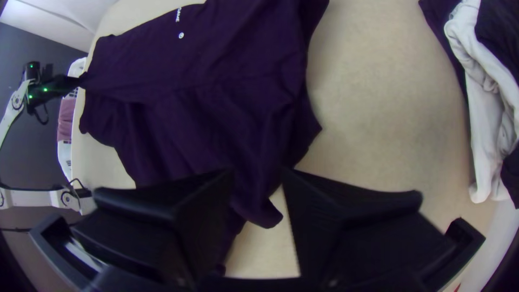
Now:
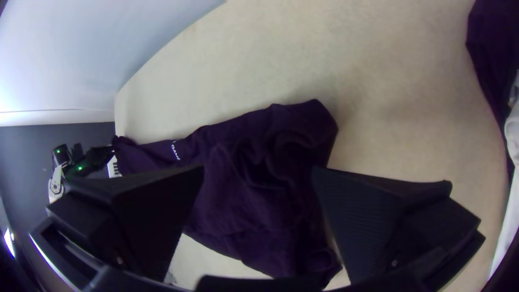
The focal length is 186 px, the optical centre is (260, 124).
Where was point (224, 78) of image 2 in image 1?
out of view
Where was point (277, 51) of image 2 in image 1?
out of view
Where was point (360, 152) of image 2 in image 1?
[339, 25]
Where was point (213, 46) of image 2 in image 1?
out of view
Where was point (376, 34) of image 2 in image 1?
out of view
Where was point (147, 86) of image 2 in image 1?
out of view
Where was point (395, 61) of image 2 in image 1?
out of view
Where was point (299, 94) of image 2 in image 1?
out of view
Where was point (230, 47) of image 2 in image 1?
out of view
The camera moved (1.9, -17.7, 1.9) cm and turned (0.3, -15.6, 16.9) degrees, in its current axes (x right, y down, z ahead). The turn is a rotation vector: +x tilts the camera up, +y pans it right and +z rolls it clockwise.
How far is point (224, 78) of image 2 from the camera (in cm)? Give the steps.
Match in image 1: out of view, so can't triangulate
Depth ~ 23.1 cm
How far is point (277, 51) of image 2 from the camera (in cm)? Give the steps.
Match in image 1: out of view, so can't triangulate
Depth ~ 18.8 cm
